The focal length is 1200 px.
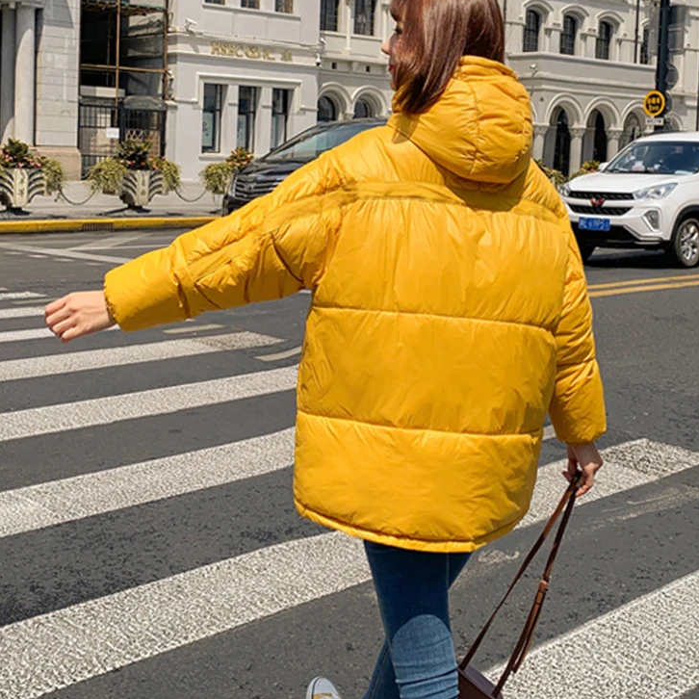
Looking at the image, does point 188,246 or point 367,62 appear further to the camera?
point 367,62

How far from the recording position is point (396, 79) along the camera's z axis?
7.93 feet

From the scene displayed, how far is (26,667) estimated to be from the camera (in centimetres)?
353

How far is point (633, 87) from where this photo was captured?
46.3 m

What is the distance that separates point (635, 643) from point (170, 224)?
18680 mm

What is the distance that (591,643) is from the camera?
3903 millimetres

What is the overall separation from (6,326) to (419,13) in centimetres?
725

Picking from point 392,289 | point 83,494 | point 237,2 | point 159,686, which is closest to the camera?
point 392,289

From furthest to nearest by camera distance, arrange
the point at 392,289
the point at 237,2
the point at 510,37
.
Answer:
the point at 510,37 > the point at 237,2 > the point at 392,289

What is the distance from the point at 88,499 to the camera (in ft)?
17.0

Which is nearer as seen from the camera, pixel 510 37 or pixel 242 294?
pixel 242 294

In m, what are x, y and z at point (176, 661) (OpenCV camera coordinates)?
(-0.52, 0.94, 3.60)

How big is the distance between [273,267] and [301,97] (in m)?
35.1

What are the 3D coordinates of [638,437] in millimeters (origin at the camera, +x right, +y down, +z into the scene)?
(1614, 491, 6689)

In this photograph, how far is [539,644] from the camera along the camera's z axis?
3.89 meters

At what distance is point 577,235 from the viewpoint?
1532cm

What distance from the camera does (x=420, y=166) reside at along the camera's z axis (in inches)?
94.1

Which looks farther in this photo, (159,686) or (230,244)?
(159,686)

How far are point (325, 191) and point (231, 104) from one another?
3349cm

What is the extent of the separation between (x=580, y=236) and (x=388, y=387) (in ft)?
43.5

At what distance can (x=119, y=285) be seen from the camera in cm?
244

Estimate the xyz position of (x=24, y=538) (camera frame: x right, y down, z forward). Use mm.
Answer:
(-1270, 740, 4666)

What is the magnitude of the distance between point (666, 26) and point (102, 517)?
848 inches
